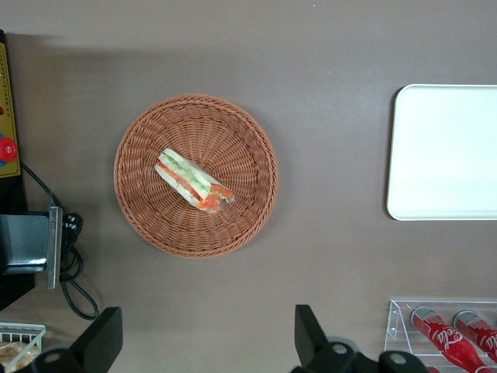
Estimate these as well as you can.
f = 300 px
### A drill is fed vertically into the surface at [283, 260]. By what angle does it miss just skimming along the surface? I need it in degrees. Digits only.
90

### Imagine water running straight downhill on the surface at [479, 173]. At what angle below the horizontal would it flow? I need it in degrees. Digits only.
0

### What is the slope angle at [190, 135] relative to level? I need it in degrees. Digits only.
1

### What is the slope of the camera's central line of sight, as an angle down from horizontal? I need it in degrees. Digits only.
81

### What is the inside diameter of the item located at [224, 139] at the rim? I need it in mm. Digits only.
273

